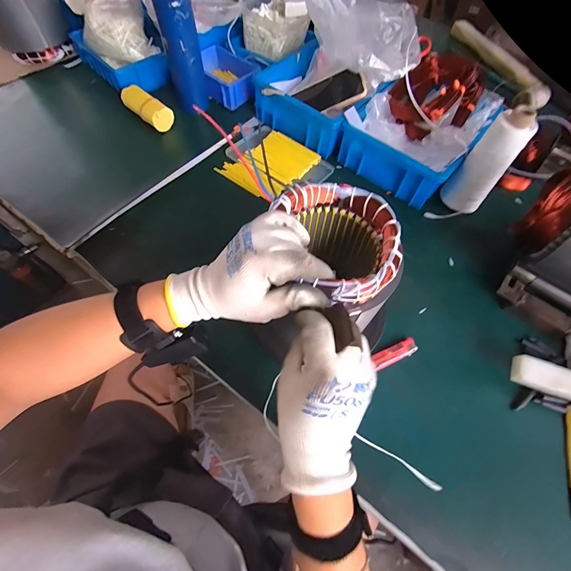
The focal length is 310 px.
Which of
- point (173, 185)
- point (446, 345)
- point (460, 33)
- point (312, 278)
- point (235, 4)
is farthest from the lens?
point (460, 33)

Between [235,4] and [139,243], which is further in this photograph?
[235,4]

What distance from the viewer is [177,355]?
33.3 cm

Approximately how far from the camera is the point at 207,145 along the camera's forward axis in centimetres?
60.0

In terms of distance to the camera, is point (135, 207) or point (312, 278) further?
point (135, 207)

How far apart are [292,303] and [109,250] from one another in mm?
365

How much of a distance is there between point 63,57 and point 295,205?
80.3 cm

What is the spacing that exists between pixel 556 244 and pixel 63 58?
1.049 metres

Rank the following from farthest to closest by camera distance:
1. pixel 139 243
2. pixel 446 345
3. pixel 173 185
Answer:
1. pixel 173 185
2. pixel 139 243
3. pixel 446 345

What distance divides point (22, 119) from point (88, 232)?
0.389m

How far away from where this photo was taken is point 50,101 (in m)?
0.656

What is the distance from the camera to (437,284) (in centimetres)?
48.4

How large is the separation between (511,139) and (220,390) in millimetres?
1062

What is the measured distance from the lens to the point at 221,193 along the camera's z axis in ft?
1.887

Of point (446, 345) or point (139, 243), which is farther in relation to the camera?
point (139, 243)

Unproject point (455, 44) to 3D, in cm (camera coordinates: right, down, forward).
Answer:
(53.0, -75.2, 95.5)

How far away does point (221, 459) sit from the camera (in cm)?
101.7

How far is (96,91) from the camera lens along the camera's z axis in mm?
663

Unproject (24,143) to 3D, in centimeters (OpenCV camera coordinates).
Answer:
(-52.7, -28.8, 61.9)

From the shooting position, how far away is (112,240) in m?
0.493

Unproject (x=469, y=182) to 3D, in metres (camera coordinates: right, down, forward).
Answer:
(0.308, -0.173, 0.514)

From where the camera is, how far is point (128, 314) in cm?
28.6

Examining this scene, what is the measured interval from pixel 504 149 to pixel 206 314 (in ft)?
1.634
